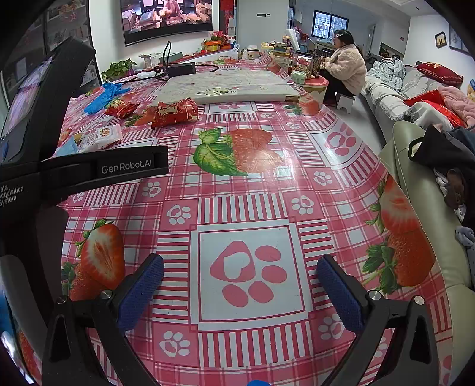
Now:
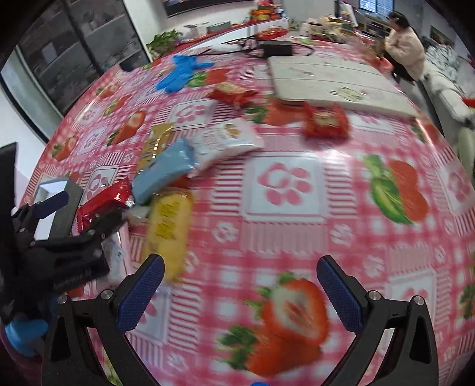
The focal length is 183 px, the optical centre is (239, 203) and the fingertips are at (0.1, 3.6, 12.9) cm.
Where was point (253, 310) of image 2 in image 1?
[77, 249]
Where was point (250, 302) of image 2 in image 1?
[77, 243]
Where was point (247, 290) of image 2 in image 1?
[78, 233]
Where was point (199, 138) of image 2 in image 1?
[85, 139]
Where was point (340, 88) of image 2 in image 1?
[212, 88]
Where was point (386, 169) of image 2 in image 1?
[224, 136]
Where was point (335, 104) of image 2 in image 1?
[186, 98]
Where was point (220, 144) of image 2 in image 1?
[93, 141]
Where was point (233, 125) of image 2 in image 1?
[107, 128]
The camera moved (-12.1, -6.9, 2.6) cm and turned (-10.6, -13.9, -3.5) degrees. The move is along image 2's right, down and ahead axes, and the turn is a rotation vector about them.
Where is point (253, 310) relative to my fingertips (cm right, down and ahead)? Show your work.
In image 1: (77, 249)
Lens distortion: too large to triangulate
Depth: about 11.7 cm
Right of the camera: about 1.0 cm
Down from the camera: about 7.8 cm
From the fingertips = (right, down, depth) - fingertips = (1.0, 7.8, 11.7) - (0.1, 3.6, 12.9) = (0.9, 4.2, -1.2) cm
Between the fingers? no
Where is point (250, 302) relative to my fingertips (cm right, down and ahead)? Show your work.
In image 1: (77, 243)
Lens distortion: too large to triangulate
Depth: about 12.0 cm
Right of the camera: about 0.8 cm
Down from the camera: about 7.3 cm
From the fingertips = (right, down, depth) - fingertips = (0.8, 7.3, 12.0) - (0.1, 3.6, 12.9) = (0.7, 3.7, -0.9) cm
Between the fingers? no
